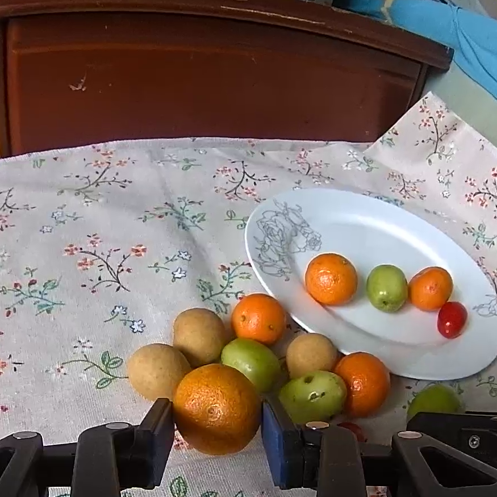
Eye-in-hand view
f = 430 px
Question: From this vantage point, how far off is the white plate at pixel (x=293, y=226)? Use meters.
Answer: Close to 0.316 m.

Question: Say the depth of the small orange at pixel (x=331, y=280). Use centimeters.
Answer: 24.7 cm or so.

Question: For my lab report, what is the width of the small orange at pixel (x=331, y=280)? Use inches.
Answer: That'd be about 1.3 in.

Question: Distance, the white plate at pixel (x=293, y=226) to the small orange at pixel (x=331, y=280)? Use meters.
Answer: I get 0.083 m.

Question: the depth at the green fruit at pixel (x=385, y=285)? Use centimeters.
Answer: It's about 25.5 cm away.

